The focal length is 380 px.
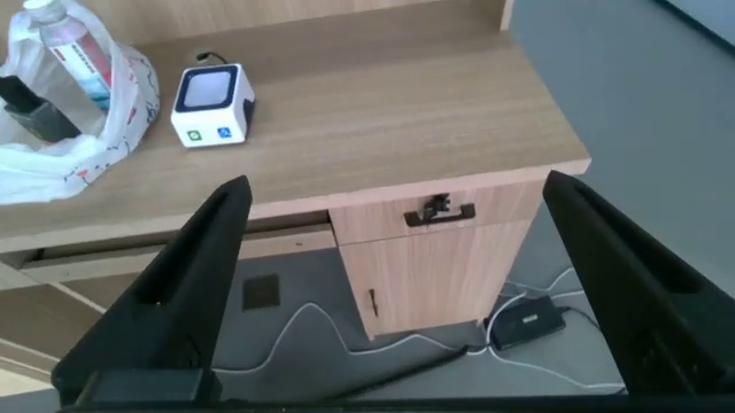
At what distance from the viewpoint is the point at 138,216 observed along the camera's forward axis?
457 mm

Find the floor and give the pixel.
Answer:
(316, 351)

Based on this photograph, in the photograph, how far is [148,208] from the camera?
18.27 inches

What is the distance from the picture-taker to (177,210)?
18.12 inches

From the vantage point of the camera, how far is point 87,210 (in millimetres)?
466

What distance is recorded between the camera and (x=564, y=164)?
483mm

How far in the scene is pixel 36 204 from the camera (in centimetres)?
47.6

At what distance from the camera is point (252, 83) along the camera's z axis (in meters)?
0.606

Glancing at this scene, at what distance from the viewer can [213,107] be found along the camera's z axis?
49.7 cm
